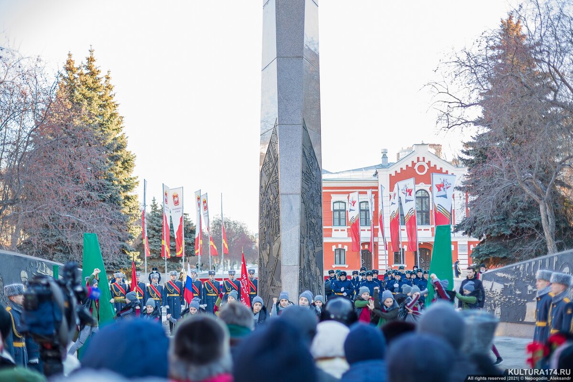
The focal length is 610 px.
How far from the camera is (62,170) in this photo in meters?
23.2

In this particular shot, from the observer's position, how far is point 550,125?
1786 cm

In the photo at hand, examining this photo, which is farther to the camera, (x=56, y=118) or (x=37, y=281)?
(x=56, y=118)

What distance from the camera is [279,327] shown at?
2914 millimetres

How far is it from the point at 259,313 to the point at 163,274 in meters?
33.0

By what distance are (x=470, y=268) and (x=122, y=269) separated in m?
24.2

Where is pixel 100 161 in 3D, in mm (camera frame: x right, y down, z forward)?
(-7889, -1232, 25984)

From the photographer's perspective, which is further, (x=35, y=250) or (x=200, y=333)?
(x=35, y=250)

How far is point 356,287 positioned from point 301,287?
10530 millimetres

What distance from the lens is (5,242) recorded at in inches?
898

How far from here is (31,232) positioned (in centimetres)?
2203

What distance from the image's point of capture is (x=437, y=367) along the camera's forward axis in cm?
262

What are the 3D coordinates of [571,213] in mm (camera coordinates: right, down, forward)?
(11672, 938, 25125)

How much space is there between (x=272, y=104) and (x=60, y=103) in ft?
37.1

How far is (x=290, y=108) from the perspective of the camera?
13.3 metres

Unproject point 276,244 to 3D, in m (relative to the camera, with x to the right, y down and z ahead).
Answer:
(-0.21, 1.16, 13.23)

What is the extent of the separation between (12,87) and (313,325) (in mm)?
17576

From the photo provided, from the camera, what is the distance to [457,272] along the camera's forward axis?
123 ft

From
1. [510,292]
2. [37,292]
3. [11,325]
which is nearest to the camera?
[37,292]

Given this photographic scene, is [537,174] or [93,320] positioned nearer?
[93,320]

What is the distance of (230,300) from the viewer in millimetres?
11797

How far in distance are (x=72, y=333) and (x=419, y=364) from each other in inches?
131

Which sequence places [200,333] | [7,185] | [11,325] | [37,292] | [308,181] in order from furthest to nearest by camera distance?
[7,185] > [308,181] > [11,325] > [37,292] > [200,333]
